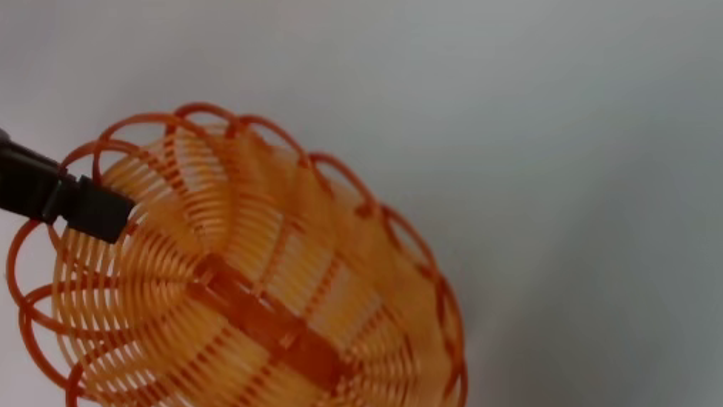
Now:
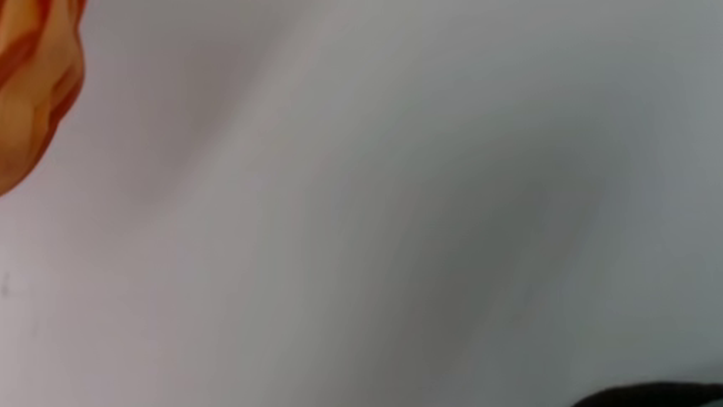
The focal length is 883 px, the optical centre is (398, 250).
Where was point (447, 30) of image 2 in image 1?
[672, 241]
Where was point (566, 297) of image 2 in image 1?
out of view
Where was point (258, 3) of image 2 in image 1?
[526, 208]
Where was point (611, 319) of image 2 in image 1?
out of view
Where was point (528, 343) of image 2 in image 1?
out of view
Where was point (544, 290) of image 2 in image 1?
out of view
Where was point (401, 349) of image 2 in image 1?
out of view
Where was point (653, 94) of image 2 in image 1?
out of view
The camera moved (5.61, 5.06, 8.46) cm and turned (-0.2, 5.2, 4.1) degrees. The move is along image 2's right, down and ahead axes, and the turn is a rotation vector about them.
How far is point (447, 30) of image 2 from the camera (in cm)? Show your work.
In image 1: (672, 241)
Lens distortion: small
Without the rotation = (672, 241) rotated by (0.2, -5.2, -4.1) degrees = (585, 222)
Shift in y = 222 - 30 = 192 px
Pixels from centre = 222 - 250 = -28 px
Depth = (focal length · move down - pixels from centre · move ahead) / shift = (883 · 5.06 - (-28) · 8.46) / 192 = (4467.98 - (-236.88)) / 192 = 4704.86 / 192 = 24.5 cm
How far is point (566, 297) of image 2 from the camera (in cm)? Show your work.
In image 1: out of view, so can't triangulate
Estimated depth ≈ 23.6 cm
